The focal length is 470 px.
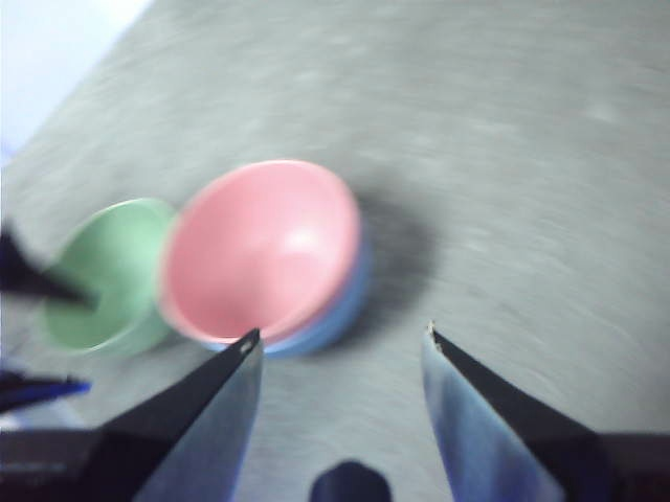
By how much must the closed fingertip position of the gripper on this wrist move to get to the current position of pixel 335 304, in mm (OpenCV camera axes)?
(-5, 11, 180)

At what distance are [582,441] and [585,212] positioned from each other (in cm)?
32.7

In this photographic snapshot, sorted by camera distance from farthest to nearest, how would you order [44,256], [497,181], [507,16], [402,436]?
[44,256] > [507,16] > [497,181] > [402,436]

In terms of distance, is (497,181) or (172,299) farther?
(497,181)

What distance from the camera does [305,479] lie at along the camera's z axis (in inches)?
13.18

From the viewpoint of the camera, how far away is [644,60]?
0.396 m

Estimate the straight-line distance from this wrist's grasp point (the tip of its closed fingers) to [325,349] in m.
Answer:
0.251

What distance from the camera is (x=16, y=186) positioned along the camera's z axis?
70.5 cm

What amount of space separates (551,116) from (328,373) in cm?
28.5

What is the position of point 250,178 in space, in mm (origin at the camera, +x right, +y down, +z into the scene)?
(-76, -59, 388)

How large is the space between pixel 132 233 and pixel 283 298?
0.189 m

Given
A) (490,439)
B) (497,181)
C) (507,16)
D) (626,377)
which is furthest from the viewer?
(507,16)

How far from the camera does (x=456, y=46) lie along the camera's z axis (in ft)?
1.614

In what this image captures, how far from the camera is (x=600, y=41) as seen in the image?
1.392 feet

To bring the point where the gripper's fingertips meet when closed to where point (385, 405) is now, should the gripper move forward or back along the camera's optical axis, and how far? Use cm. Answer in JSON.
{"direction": "forward", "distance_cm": 20.5}

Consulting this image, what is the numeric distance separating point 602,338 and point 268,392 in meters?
0.245

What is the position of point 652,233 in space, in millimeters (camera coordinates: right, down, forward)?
(211, -11, 324)

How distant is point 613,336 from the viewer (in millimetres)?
303

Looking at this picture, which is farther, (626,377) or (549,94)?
(549,94)

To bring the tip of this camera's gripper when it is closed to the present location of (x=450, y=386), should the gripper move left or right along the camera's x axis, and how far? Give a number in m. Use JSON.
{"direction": "right", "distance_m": 0.024}

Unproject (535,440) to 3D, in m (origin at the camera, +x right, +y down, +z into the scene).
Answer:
(0.030, 0.030, 0.075)

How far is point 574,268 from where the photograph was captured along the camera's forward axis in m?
0.333

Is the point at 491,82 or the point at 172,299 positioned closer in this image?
the point at 172,299

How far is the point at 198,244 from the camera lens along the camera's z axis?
389 mm

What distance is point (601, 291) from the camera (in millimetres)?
319

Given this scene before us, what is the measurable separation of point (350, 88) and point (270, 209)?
19.9 centimetres
